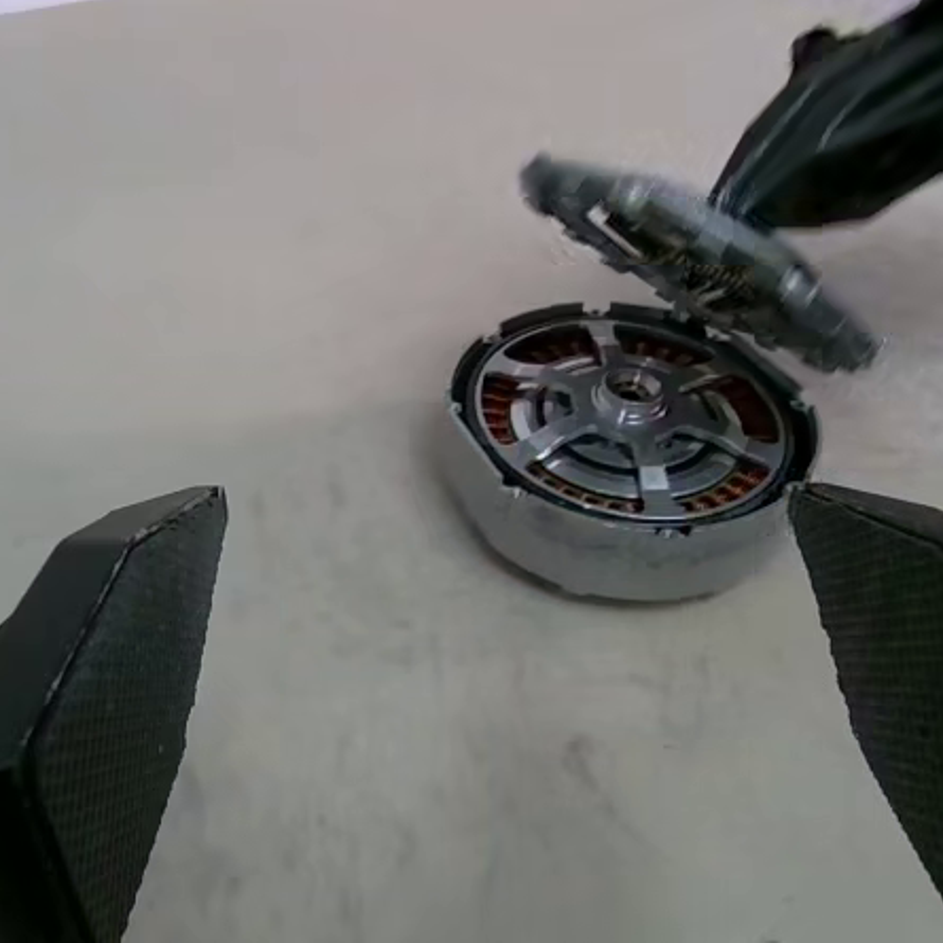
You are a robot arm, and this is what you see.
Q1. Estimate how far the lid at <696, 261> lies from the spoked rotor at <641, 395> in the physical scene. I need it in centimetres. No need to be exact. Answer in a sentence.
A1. The Euclidean distance from the spoked rotor at <641, 395> to the lid at <696, 261> measures 4 centimetres.

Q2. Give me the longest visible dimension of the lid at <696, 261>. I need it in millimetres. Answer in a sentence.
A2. The overall length of the lid at <696, 261> works out to 82 millimetres.

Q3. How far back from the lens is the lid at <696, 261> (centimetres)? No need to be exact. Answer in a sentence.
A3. In this image, the depth of the lid at <696, 261> is roughly 16 centimetres.

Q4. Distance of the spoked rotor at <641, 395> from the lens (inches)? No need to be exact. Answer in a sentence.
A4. The spoked rotor at <641, 395> lies at roughly 7 inches from the camera.

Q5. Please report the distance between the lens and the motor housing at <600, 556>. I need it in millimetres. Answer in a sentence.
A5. Looking through the camera, the motor housing at <600, 556> is about 165 millimetres away.

